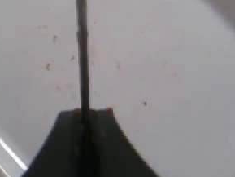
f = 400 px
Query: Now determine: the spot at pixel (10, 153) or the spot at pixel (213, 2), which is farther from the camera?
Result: The spot at pixel (213, 2).
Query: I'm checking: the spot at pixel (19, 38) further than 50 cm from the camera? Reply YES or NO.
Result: NO.
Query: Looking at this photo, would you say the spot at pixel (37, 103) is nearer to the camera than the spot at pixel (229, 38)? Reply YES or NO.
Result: YES.
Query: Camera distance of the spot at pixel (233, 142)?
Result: 26.3 cm.
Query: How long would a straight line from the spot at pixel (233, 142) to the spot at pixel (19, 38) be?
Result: 14.6 cm.
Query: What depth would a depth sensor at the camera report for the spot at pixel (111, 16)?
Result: 25.8 cm.
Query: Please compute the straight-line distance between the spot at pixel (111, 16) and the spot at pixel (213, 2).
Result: 7.3 cm.
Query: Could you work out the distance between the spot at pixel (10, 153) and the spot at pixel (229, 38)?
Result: 16.0 cm.
